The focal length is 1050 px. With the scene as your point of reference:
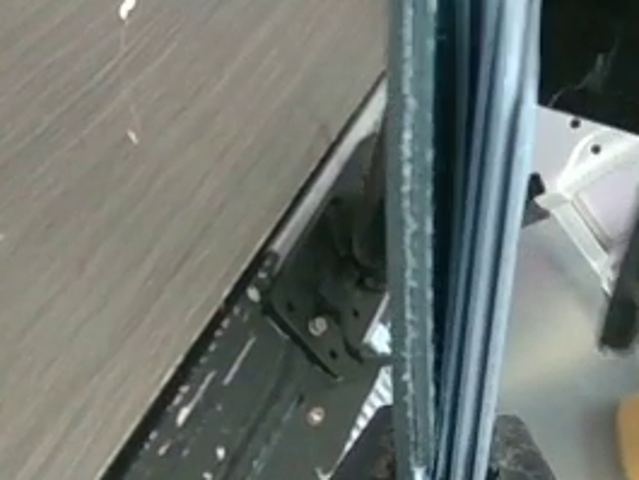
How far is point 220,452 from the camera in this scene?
0.55 metres

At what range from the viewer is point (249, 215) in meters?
0.64

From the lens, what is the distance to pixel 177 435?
0.53m

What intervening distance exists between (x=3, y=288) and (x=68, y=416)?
0.07 m

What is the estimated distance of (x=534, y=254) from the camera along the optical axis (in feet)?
2.87

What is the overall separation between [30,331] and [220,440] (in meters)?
0.12

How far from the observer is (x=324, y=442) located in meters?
0.60

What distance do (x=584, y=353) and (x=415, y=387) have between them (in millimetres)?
818

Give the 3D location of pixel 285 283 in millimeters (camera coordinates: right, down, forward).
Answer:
(-18, 26, 626)

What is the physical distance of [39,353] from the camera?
496mm

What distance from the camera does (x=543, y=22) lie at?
0.22m

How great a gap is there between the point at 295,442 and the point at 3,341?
0.17m

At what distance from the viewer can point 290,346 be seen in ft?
2.01

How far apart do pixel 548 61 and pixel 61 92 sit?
0.39 metres

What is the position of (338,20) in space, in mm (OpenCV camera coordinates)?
(17, -163, 791)

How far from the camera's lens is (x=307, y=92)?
2.388 ft

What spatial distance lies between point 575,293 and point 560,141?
1.193ft

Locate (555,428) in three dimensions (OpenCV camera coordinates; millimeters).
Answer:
(187, 148, 797)
